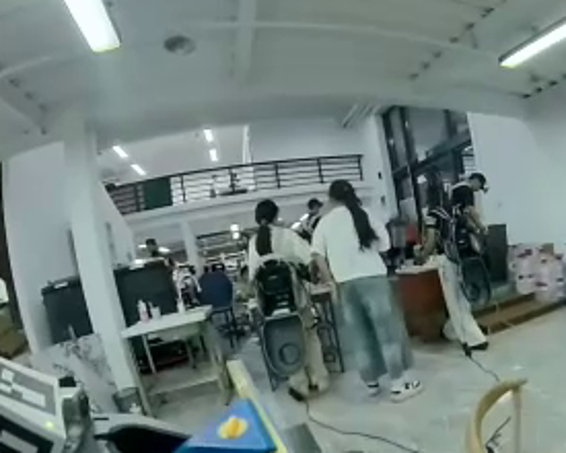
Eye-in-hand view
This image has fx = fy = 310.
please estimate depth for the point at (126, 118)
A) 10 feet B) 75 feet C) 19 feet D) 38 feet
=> A)
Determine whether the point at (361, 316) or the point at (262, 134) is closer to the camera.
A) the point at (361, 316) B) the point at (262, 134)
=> A)
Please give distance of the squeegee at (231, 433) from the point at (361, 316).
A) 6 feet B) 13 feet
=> A)
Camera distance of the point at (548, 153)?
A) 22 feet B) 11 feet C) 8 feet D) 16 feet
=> B)
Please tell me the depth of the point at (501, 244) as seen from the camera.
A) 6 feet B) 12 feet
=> B)
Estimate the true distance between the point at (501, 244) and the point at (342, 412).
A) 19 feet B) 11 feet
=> B)
